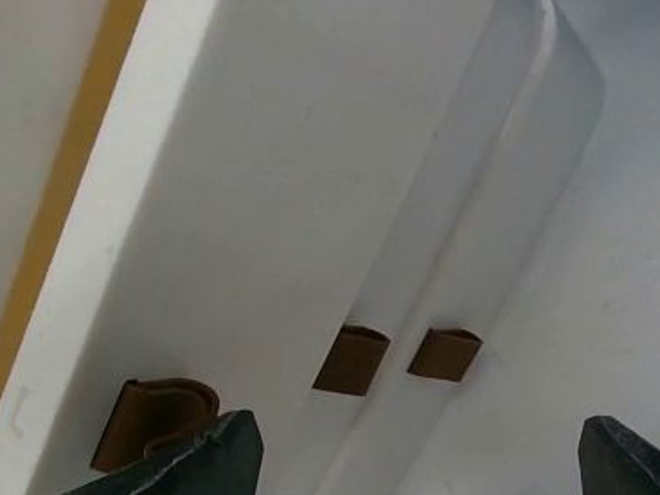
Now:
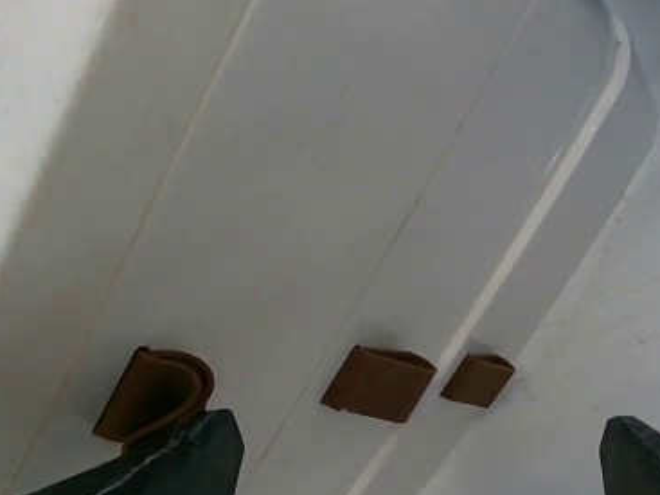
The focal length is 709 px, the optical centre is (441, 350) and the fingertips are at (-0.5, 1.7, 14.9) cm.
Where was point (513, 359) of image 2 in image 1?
[482, 332]
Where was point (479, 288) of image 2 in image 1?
[433, 263]
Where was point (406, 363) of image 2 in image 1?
[362, 337]
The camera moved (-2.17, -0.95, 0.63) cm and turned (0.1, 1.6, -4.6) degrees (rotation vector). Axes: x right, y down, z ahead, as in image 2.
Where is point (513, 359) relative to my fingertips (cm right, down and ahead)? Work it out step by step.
In image 1: (482, 332)
Lens distortion: small
Corrected for the turn = (482, 332) rotated by (-0.1, -1.6, 4.6) degrees = (463, 336)
Disparity in x = 463 - 513 = -50 px
Pixels from centre = 463 - 441 = 22 px
Depth = (focal length * move right - pixels from centre * move ahead) / disparity = (709 * (-2.17) - 22 * 0.63) / (-50) = (-1538.53 - 13.86) / (-50) = -1552.39 / (-50) = 31.0 cm
Right of the camera = (x - centre x) * depth / focal length = (513 - 441) * 31.0 / 709 = 3.1 cm
Down from the camera = (y - centre y) * depth / focal length = (359 - 350) * 31.0 / 709 = 0.4 cm
Offset = (right, down, depth) - fingertips = (3.1, 0.4, 31.0) - (-0.5, 1.7, 14.9) = (3.6, -1.3, 16.1) cm
Is that point where the fingertips would close? no
